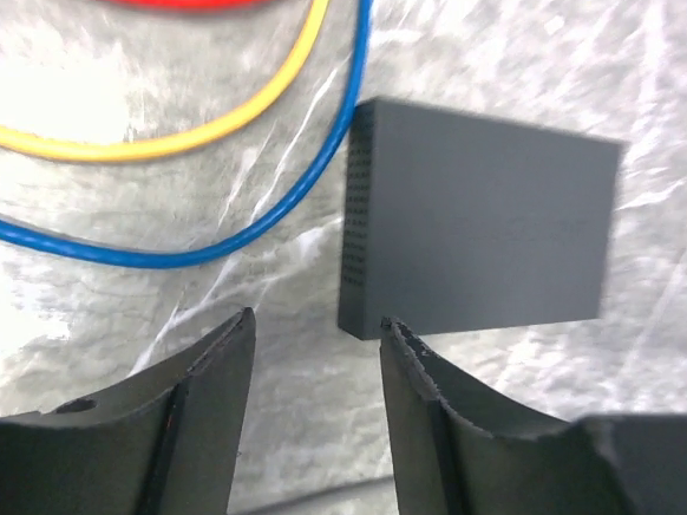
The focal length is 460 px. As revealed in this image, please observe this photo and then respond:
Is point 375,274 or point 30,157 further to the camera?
point 375,274

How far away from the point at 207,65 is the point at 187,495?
0.151 m

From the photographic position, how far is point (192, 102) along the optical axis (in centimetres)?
17.5

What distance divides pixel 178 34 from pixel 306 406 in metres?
0.164

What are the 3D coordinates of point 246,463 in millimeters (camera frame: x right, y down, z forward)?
(-44, 92, 203)

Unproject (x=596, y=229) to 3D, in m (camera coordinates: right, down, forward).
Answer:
(0.138, -0.015, 0.253)

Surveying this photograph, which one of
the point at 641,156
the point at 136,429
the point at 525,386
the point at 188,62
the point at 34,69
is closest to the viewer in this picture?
the point at 136,429

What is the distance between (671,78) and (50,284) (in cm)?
37.5

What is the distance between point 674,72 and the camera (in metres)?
0.310

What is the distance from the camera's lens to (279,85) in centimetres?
17.5

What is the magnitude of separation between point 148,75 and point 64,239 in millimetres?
66

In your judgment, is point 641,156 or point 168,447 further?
point 641,156

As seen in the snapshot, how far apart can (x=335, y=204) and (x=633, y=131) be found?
0.712 feet

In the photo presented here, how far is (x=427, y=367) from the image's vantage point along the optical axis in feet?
0.323

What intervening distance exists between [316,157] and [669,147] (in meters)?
0.267

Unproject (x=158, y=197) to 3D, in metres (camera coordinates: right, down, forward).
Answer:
(-0.070, -0.023, 0.173)

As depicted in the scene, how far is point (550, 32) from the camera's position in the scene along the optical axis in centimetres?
25.4

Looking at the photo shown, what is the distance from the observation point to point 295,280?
203mm

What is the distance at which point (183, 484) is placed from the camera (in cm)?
8.1

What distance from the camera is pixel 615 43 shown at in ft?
0.917

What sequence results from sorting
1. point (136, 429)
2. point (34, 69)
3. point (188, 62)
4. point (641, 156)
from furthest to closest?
point (641, 156), point (188, 62), point (34, 69), point (136, 429)

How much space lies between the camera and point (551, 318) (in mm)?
245

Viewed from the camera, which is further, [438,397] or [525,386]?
[525,386]
